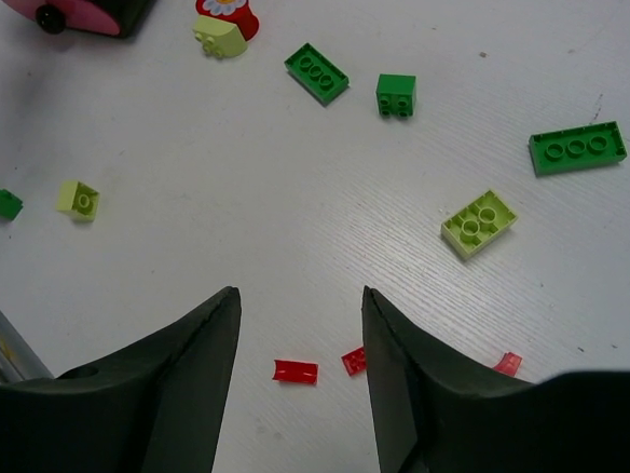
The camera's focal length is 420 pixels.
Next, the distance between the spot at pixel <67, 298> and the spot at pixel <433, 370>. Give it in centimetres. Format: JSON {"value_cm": 43.4}
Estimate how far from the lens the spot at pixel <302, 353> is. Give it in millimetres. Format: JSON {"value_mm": 344}
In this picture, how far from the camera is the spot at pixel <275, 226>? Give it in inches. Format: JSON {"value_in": 15.2}
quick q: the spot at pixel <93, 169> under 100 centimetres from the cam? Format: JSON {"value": true}
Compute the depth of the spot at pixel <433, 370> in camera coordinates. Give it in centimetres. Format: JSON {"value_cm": 7.7}
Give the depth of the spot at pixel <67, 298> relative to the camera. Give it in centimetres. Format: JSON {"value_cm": 41.6}
